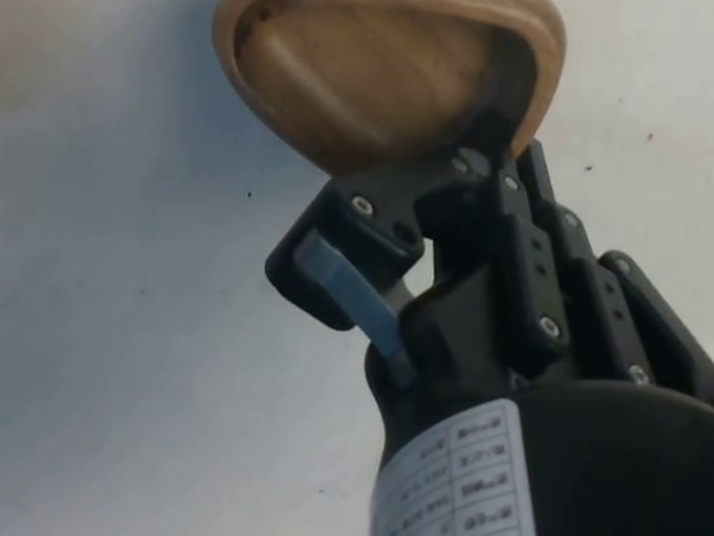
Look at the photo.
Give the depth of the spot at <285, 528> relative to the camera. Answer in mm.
I'd estimate 480 mm.

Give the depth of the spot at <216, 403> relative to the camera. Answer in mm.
I'd estimate 399 mm.

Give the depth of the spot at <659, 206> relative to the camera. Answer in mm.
I'd estimate 381 mm.

